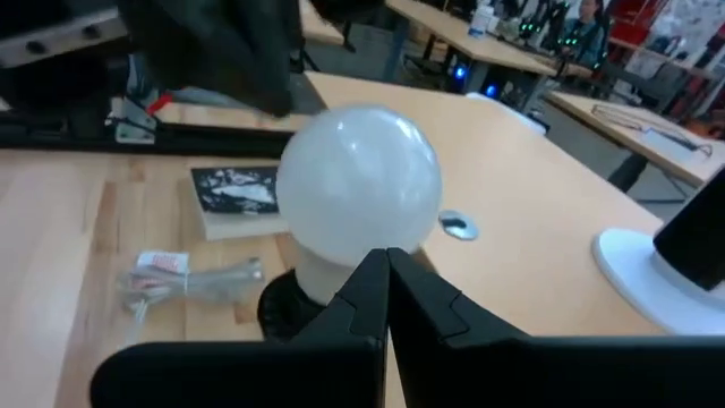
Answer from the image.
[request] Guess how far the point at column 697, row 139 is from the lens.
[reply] 4.8 feet
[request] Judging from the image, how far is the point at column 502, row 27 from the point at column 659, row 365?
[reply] 11.1 feet
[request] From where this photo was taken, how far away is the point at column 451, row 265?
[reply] 1.8 feet
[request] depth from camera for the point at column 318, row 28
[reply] 5.2 feet
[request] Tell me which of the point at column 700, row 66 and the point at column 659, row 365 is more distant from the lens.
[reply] the point at column 700, row 66
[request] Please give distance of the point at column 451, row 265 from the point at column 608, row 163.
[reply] 11.4 feet
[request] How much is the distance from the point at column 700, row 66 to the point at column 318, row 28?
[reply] 16.0 feet
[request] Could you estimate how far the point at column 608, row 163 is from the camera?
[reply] 10.7 feet
